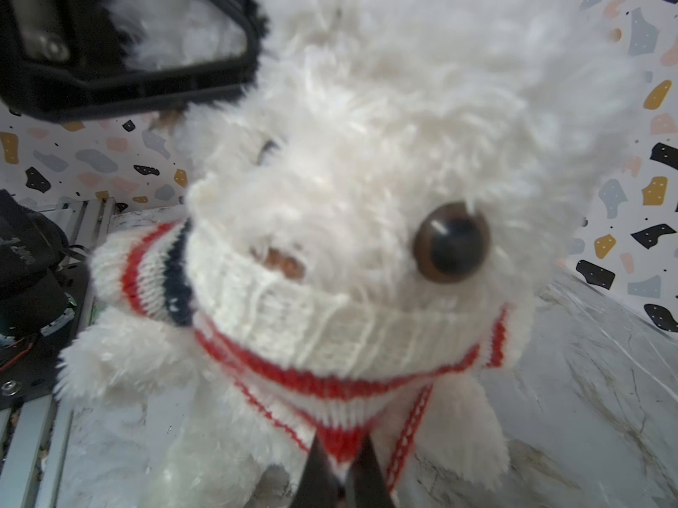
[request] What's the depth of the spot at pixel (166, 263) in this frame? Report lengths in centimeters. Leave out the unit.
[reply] 8.6
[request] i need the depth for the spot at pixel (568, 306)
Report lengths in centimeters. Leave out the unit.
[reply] 43.7
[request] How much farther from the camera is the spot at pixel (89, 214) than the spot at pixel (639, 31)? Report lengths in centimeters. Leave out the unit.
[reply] 13.4
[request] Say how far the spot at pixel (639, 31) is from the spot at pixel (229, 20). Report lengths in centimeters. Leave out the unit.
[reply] 60.9
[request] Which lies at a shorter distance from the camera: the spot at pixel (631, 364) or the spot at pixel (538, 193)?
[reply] spot at pixel (538, 193)
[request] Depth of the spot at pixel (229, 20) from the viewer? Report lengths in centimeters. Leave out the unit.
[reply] 7.3
